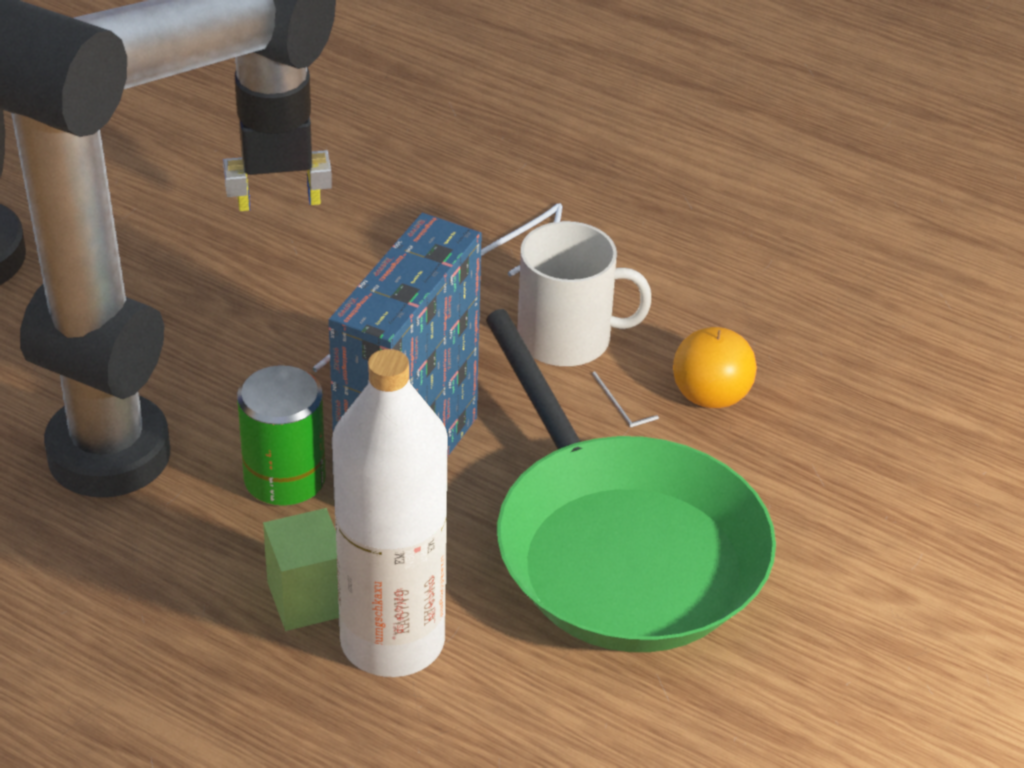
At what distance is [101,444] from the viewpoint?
186.2cm

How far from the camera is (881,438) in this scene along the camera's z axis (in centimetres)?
196.6

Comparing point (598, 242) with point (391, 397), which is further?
point (598, 242)

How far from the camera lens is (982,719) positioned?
1723mm

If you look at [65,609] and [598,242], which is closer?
[65,609]

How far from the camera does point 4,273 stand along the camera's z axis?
6.828ft

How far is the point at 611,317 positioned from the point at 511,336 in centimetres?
12.9

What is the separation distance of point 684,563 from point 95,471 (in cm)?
52.6

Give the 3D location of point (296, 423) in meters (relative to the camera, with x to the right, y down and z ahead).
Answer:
(-0.186, 0.034, 1.809)

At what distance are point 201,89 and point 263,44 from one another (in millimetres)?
513

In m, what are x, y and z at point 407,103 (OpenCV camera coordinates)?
(-0.117, -0.313, 2.342)

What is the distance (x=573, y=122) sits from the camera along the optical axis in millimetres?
2324

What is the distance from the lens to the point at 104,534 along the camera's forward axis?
1.847m

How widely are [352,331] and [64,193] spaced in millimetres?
256

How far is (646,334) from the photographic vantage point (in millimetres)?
2065

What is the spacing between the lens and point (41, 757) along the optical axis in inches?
65.63

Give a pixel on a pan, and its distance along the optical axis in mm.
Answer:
(628, 530), 1863 mm

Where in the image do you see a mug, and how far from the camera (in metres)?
[571, 306], 1.976 metres
